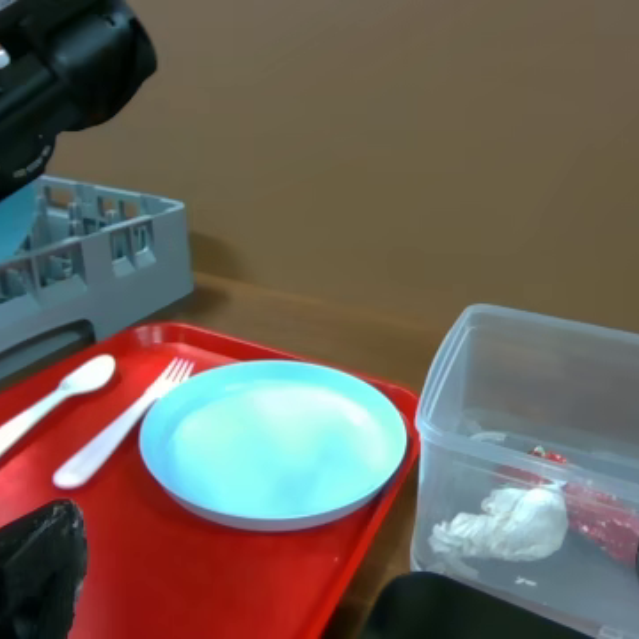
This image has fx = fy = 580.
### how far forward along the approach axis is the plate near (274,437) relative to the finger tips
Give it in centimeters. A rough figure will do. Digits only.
27

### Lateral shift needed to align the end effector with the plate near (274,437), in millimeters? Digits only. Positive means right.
-66

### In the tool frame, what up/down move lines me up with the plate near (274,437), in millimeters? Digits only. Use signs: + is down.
183

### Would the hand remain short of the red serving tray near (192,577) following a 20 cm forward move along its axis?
No.

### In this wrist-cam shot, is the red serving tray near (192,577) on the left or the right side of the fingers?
left

